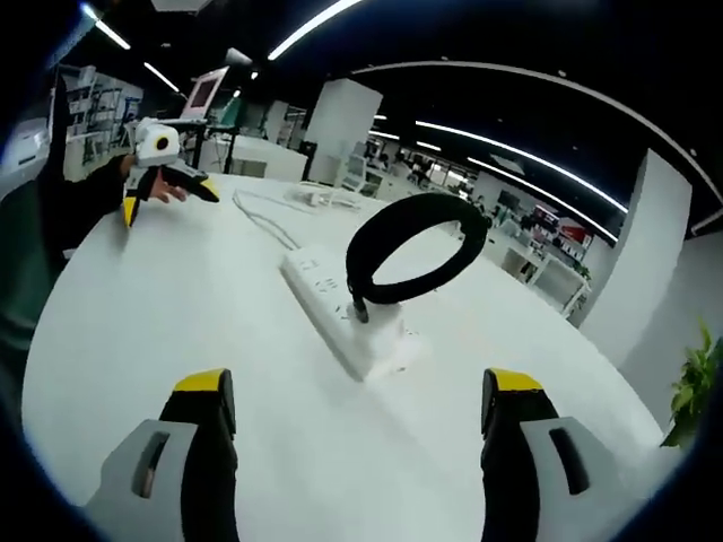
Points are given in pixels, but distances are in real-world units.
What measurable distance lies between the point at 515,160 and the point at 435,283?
5806 mm

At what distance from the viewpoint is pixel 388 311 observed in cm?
18.2

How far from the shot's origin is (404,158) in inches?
208.47

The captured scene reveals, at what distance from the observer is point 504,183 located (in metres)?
4.468

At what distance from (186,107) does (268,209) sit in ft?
2.995

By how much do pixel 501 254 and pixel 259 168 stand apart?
253.8 cm

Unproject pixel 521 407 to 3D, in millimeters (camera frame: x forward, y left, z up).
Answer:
(65, -62, -52)

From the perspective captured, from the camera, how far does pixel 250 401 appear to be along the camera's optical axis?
0.481 ft

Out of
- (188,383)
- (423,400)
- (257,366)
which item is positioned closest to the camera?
(188,383)

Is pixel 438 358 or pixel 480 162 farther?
pixel 480 162

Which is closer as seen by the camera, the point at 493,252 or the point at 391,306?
the point at 391,306

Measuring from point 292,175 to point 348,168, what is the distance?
1709 mm

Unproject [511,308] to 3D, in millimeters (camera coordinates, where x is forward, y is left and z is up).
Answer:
(490, -367, -91)

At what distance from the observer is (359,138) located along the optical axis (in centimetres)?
474.5

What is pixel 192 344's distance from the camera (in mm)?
164

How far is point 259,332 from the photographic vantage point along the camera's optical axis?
210mm

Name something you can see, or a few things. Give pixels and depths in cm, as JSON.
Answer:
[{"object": "strip", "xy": [333, 309], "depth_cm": 24.0}, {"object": "charger", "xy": [391, 346], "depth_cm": 20.3}]

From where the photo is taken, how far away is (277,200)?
596mm
